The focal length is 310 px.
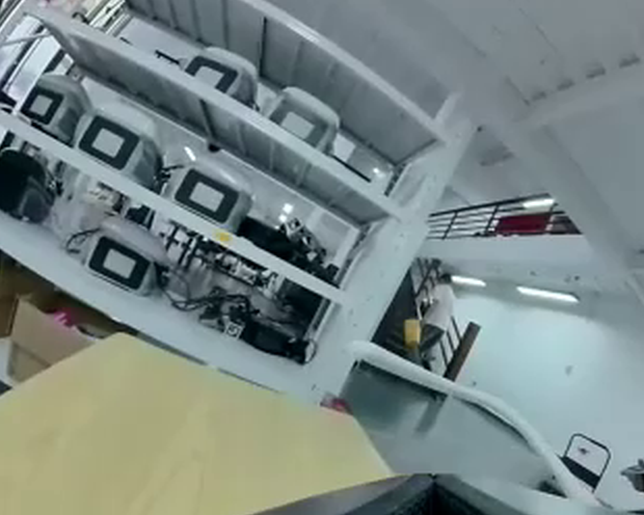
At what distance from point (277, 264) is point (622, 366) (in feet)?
13.59

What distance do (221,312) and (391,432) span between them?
175.4cm

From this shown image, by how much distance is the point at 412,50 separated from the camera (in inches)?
74.50

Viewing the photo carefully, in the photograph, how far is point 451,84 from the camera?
1912 millimetres

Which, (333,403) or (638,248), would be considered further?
(638,248)

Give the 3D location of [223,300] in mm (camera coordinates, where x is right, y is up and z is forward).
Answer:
(-444, -179, 1449)

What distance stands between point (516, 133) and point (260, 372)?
2196 millimetres

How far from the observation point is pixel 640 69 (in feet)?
3.38

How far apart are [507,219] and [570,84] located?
3649mm

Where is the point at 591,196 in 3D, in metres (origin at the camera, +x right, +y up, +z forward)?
(2.201, 0.644, 2.064)

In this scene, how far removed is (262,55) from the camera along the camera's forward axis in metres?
1.51

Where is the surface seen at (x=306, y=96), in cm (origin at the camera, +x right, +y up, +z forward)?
(-8.7, 66.0, 130.5)

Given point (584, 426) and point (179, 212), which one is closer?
point (179, 212)

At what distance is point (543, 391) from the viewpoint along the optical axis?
3.35 m

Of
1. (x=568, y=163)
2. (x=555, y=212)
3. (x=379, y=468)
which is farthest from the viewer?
(x=555, y=212)

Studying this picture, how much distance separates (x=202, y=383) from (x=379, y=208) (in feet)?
3.43

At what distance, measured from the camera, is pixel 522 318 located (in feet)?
14.29

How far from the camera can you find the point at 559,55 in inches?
56.21

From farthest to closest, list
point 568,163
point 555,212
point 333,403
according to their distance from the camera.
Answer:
point 555,212 > point 568,163 > point 333,403

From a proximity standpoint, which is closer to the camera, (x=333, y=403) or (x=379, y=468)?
(x=379, y=468)

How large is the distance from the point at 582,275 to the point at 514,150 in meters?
2.67

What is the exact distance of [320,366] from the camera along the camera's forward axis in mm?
1495

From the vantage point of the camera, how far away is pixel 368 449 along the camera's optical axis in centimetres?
58.6
